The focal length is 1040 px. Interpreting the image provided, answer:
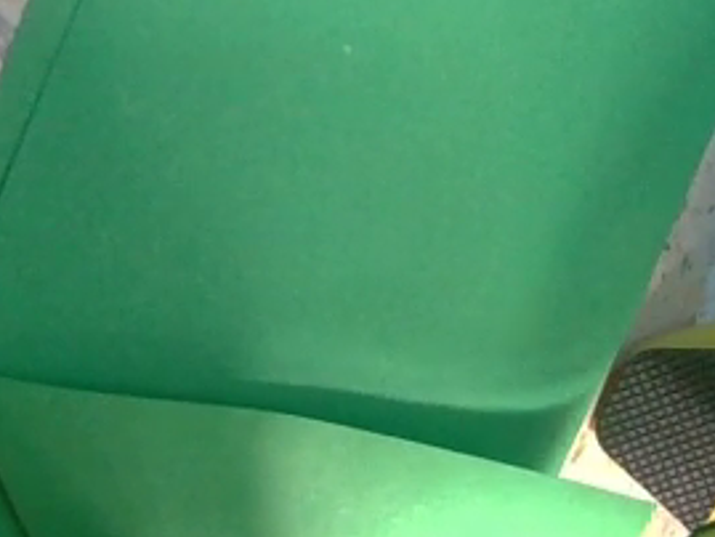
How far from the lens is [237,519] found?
95mm

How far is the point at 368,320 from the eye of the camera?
0.101m

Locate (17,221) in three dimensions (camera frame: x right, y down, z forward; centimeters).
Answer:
(-2.3, -0.3, 6.9)

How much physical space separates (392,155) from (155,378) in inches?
1.17

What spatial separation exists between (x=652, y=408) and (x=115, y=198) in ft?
0.304

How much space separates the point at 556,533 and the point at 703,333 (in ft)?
0.112

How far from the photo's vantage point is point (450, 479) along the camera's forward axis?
0.389 ft

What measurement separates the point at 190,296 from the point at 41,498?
0.020 m

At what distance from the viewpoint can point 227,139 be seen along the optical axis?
0.263 ft

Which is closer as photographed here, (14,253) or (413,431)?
(14,253)

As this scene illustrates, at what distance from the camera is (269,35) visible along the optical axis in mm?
80

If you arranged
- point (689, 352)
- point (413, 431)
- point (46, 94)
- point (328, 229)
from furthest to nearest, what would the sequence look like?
point (689, 352) > point (413, 431) > point (328, 229) > point (46, 94)

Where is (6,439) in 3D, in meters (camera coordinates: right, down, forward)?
(-0.026, 0.013, 0.074)

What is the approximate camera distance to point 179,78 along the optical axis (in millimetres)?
75

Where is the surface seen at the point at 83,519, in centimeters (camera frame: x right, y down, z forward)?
(-2.2, 2.0, 8.2)

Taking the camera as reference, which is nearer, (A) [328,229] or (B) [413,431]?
(A) [328,229]

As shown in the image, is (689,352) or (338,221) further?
(689,352)

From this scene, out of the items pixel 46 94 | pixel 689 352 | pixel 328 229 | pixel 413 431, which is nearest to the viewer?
pixel 46 94

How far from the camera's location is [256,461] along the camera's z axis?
94 mm

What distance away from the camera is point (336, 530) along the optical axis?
107 mm

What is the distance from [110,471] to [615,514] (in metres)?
0.088

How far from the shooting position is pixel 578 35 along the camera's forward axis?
0.360ft
